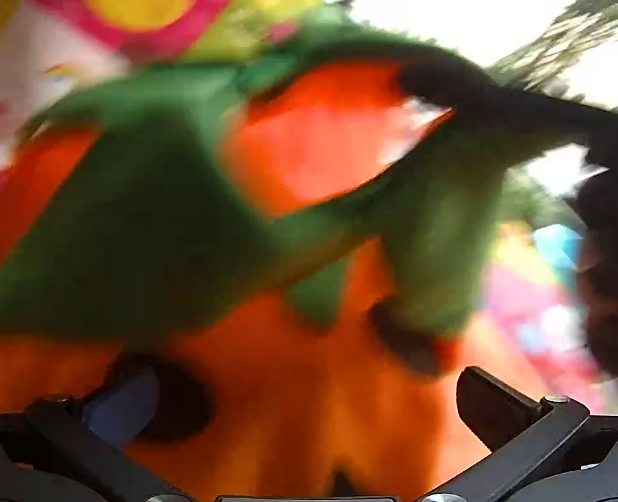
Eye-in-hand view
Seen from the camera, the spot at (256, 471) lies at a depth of 17.1cm.
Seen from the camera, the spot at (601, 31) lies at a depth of 134.2cm.
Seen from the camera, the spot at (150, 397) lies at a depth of 12.2cm.
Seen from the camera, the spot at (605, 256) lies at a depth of 17.4cm.
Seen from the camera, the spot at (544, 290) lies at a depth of 46.8cm.
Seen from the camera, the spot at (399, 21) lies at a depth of 240.5cm.
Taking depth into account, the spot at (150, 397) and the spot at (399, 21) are 270.6cm apart.
